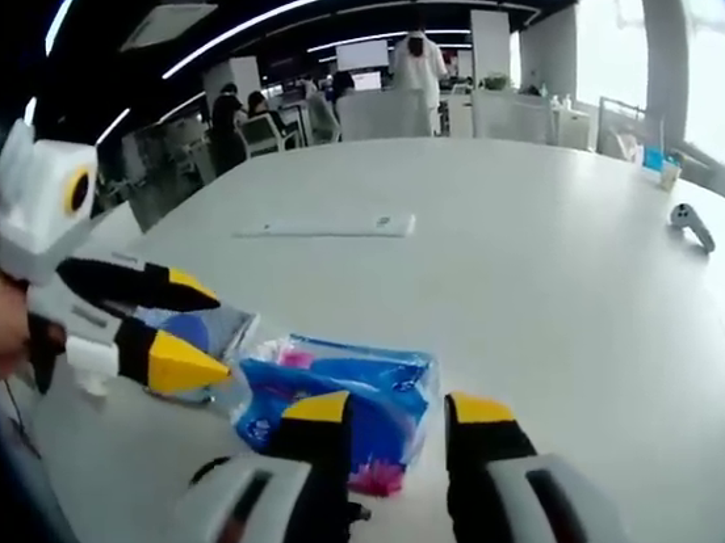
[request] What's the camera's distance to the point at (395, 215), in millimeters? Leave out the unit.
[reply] 395
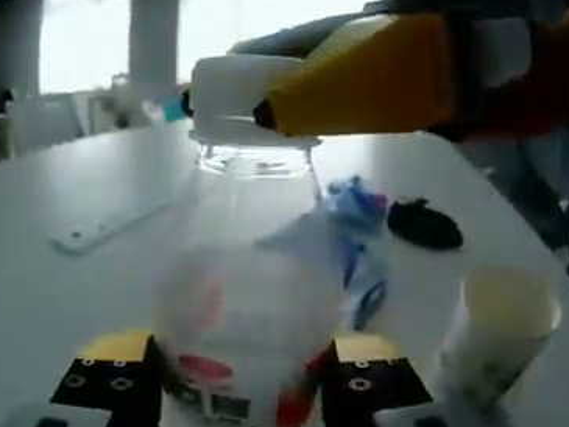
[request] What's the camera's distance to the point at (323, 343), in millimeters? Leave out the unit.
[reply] 88
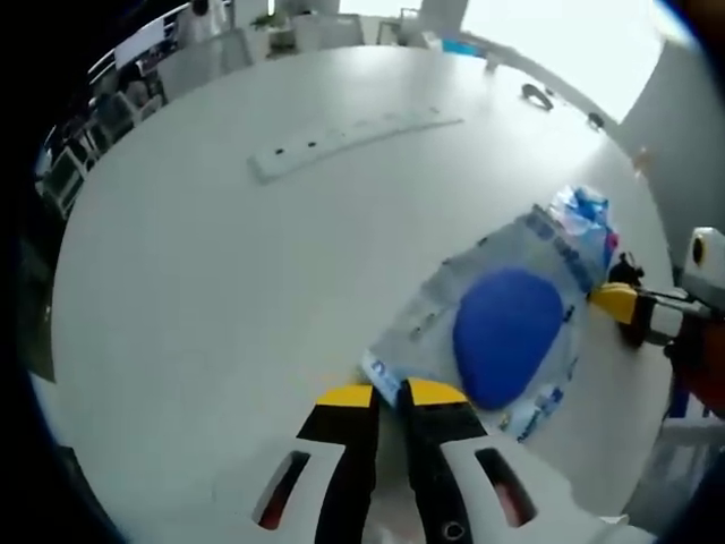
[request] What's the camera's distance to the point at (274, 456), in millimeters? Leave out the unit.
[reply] 99
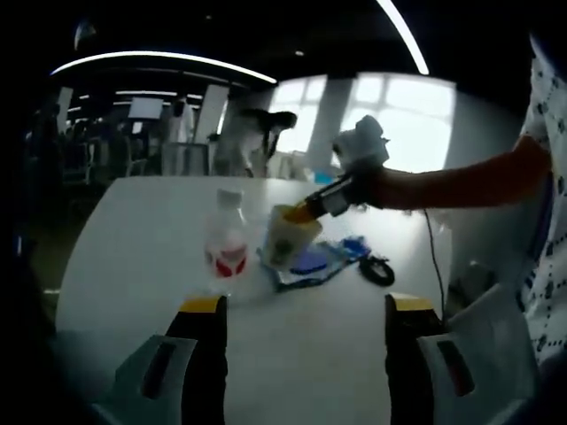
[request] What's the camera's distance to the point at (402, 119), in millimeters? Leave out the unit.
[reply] 2090
